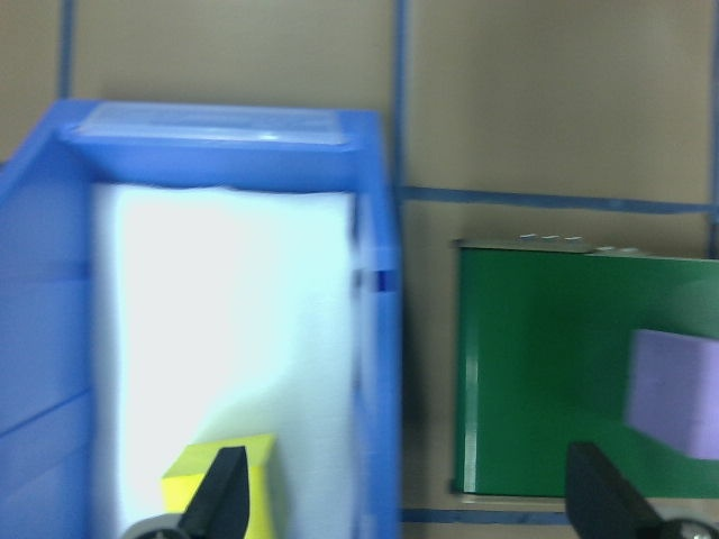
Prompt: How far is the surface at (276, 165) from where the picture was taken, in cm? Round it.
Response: Roughly 33 centimetres.

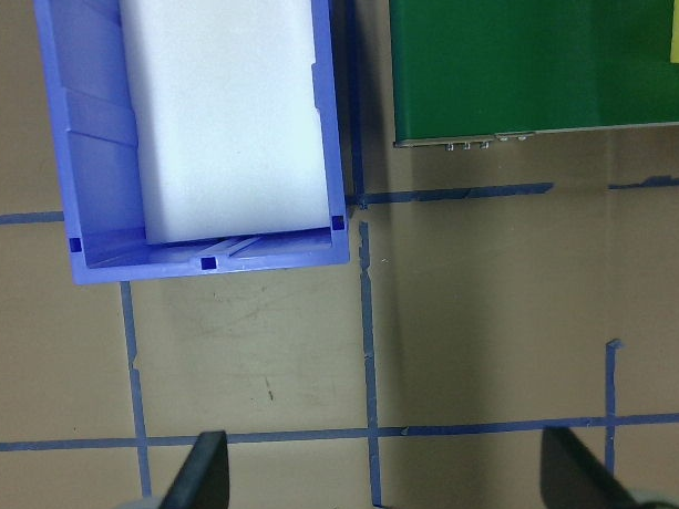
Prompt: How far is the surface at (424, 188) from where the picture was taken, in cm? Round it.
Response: Roughly 49 centimetres.

